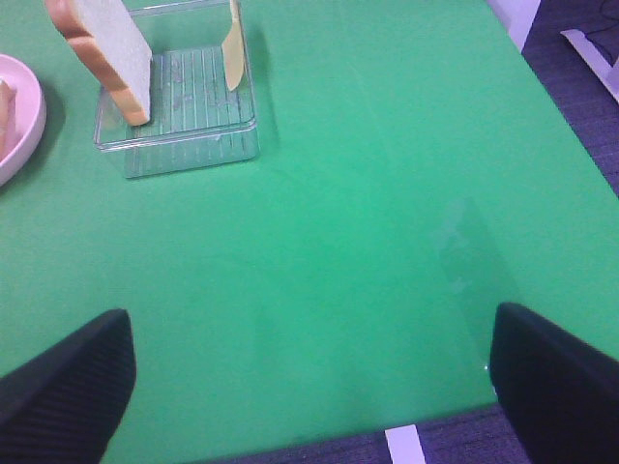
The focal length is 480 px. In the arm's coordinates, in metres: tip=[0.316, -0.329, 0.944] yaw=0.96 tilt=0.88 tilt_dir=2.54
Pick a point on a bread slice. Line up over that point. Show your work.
Bread slice: at (100, 29)
Where the gripper would land: (307, 429)
Offset right in the image ≈ -0.166 m
Offset up in the image ≈ 0.294 m
Image right, in the arm's axes = (cos(yaw), sin(yaw)) = (cos(0.96), sin(0.96)) = (0.574, 0.819)
Image up, in the arm's axes = (-sin(yaw), cos(yaw)) = (-0.819, 0.574)
Move = offset right × image right + offset up × image up = -0.166 × (0.574, 0.819) + 0.294 × (-0.819, 0.574) = (-0.336, 0.033) m
Target = tip + move = (0.316, -0.329) + (-0.336, 0.033) = (-0.020, -0.296) m
Distance to move = √((-0.336)² + 0.033²) = 0.338 m
Lined up before moving (within 0.02 m)? 0.338 ≥ 0.02, so no
